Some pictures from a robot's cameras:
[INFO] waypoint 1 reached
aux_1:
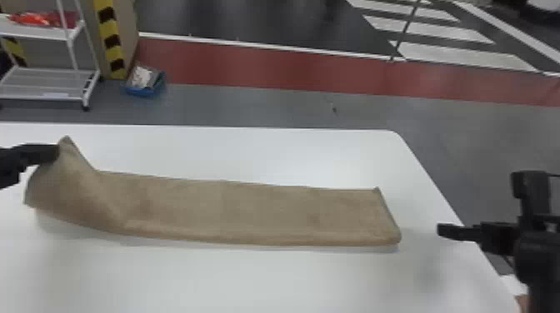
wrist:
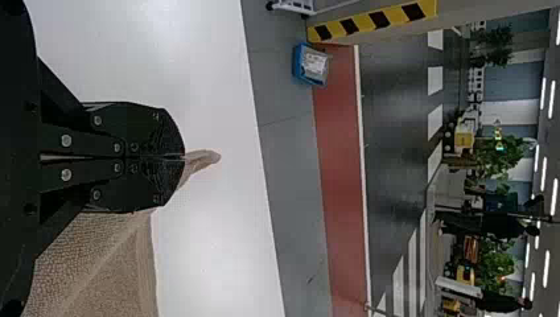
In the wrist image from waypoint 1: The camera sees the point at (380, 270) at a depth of 3.62m.
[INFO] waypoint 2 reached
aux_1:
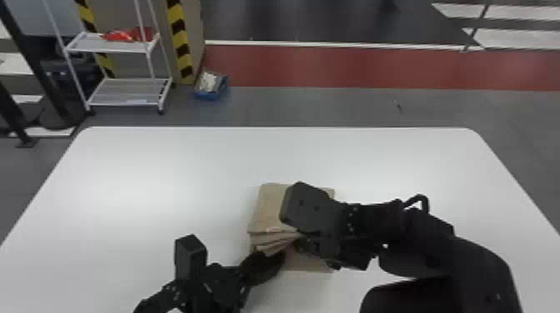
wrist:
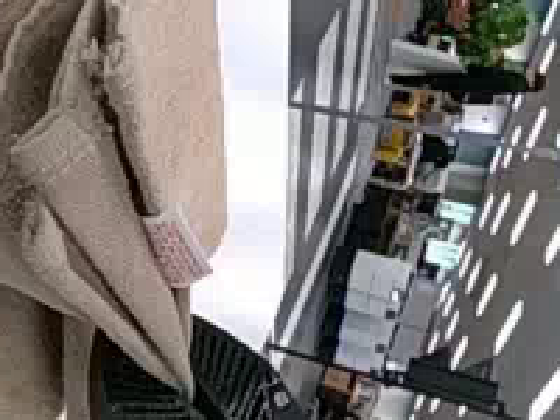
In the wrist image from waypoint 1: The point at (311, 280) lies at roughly 2.22m from the camera.
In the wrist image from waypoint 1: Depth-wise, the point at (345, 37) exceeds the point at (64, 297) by 1.80m.
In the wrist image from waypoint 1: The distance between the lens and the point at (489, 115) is 10.38m.
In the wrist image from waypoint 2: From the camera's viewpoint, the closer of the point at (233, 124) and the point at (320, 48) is the point at (233, 124).
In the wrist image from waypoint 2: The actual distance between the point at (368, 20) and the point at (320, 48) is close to 1.69m.
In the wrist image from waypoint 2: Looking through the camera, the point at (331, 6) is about 4.66m away.
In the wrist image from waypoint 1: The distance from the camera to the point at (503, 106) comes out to 10.12m.
